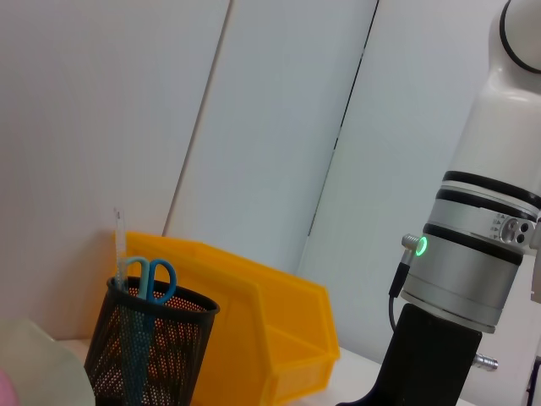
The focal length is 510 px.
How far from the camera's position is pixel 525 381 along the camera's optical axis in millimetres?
750

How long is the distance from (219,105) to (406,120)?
0.40 m

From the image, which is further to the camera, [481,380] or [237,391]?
[481,380]

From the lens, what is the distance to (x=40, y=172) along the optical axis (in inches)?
17.93

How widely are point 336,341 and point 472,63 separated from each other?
55.4 centimetres

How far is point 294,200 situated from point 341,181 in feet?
0.39

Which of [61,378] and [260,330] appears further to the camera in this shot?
[260,330]

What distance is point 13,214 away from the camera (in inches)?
17.69

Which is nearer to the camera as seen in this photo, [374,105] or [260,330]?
[260,330]

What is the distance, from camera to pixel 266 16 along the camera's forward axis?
2.180 feet

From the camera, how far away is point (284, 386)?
1.450ft

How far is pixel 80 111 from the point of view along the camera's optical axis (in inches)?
18.51

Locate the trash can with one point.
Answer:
(270, 337)

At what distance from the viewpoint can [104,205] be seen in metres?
0.52

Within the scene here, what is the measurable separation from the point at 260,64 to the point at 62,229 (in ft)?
1.11

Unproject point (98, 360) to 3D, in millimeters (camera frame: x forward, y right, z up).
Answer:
(348, -111, -105)

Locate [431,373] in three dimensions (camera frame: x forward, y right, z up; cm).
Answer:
(36.0, 11.6, -11.7)

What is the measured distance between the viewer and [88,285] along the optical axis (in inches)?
21.04
